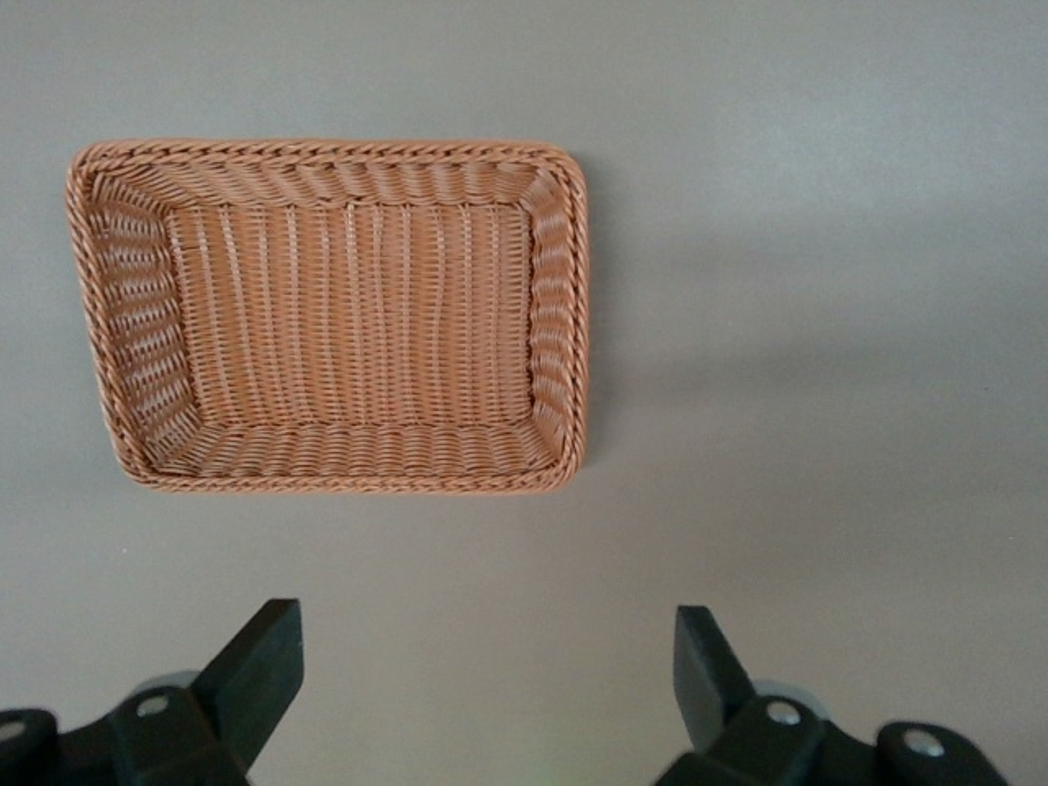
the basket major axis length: 34.5 cm
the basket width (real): 24.5 cm
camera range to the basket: 49.4 cm
